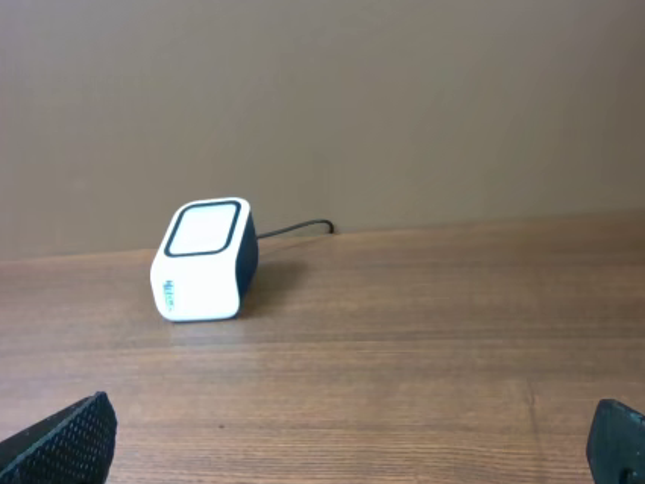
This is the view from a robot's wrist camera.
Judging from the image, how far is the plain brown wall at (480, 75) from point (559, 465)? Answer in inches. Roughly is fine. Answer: 16 in
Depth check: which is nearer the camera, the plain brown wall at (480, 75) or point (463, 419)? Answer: point (463, 419)
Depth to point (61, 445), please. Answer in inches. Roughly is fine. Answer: 3 in
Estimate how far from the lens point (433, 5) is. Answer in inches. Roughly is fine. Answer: 20 in
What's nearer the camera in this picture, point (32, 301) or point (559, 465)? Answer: point (559, 465)
